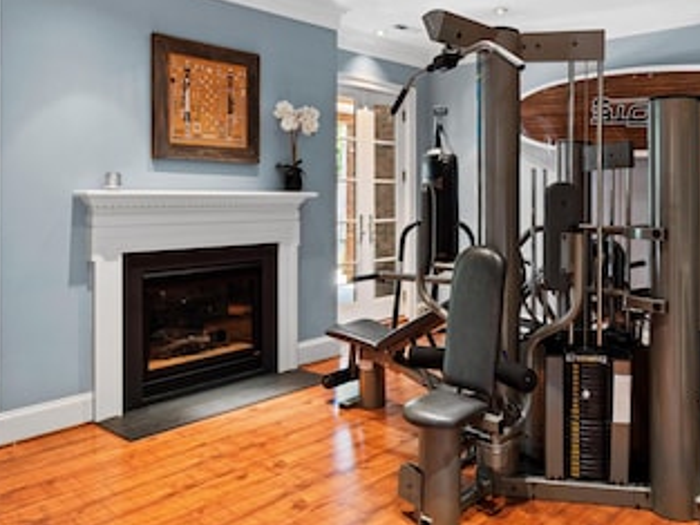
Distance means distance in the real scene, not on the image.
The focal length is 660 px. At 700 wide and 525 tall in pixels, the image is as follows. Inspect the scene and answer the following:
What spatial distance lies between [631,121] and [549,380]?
9.60 ft

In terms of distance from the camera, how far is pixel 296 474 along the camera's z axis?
3368 millimetres

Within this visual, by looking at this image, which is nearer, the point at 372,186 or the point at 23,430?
the point at 23,430

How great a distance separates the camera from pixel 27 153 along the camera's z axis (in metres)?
3.89

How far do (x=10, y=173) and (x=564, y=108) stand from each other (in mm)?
4021

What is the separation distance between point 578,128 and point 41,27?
154 inches

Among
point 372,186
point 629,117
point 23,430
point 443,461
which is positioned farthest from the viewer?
point 372,186

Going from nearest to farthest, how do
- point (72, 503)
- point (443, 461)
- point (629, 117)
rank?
point (443, 461), point (72, 503), point (629, 117)

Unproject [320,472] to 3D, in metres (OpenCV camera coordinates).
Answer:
(-0.11, 0.99, 3.38)

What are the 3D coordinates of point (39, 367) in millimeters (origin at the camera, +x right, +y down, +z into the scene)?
(-1704, 559, 4075)

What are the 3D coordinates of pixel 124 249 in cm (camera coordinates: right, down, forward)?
(-134, -11, 425)

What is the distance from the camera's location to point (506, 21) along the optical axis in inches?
217

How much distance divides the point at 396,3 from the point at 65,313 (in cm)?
319

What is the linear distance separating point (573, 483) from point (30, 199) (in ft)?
10.5

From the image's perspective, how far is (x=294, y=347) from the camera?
17.0 feet

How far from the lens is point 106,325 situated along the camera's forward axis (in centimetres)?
425

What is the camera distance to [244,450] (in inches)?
146

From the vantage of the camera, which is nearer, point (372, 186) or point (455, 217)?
point (455, 217)

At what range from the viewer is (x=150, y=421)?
13.9 feet

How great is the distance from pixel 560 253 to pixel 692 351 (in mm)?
675

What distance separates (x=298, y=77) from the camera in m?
5.05

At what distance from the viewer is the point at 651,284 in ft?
8.99

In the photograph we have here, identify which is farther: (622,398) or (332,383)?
(332,383)
